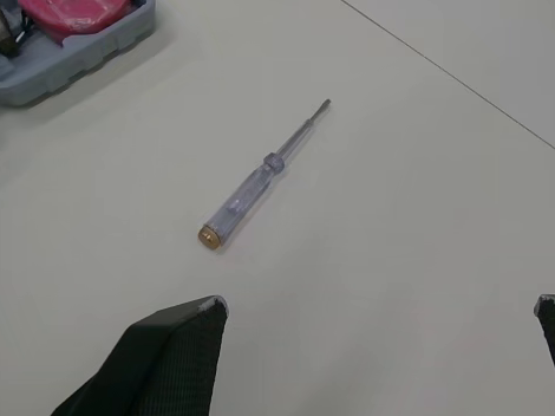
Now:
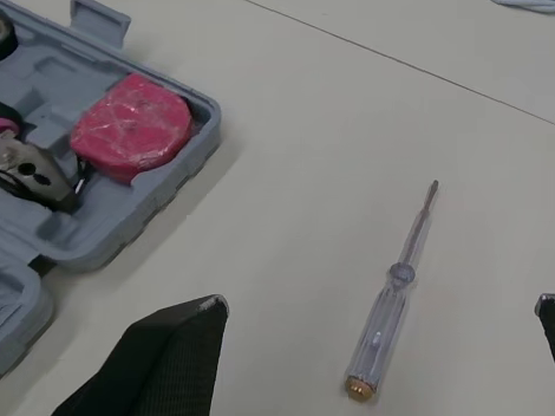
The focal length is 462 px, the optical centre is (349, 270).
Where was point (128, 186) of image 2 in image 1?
[60, 44]
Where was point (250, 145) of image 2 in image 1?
[179, 38]
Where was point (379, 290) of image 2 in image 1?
[255, 168]
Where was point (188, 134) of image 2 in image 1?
[121, 12]
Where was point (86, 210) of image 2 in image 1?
[23, 59]
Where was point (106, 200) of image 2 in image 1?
[41, 53]
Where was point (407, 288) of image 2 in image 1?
[275, 176]
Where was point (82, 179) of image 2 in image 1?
[23, 31]
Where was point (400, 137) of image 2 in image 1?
[312, 58]
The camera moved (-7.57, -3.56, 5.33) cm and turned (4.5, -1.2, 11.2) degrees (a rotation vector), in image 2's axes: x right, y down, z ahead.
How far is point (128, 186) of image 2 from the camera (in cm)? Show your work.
Same point in image 1: (60, 44)
Lens distortion: small
Without the rotation = (60, 44) rotated by (-4.5, 1.2, -11.2) degrees = (48, 146)
Parallax in x = 48 - 128 = -80 px
Pixels from centre = 48 - 349 = -301 px
Depth = (focal length * move right - pixels from centre * move ahead) / parallax = (462 * (-7.57) - (-301) * 5.33) / (-80) = (-3497.34 - (-1604.33)) / (-80) = -1893.01 / (-80) = 23.7 cm
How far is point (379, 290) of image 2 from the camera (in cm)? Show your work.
Same point in image 1: (255, 168)
Lens distortion: small
Without the rotation = (255, 168) rotated by (-4.5, 1.2, -11.2) degrees = (252, 224)
Parallax in x = 252 - 379 = -127 px
Pixels from centre = 252 - 349 = -97 px
Depth = (focal length * move right - pixels from centre * move ahead) / parallax = (462 * (-7.57) - (-97) * 5.33) / (-127) = (-3497.34 - (-517.01)) / (-127) = -2980.33 / (-127) = 23.5 cm
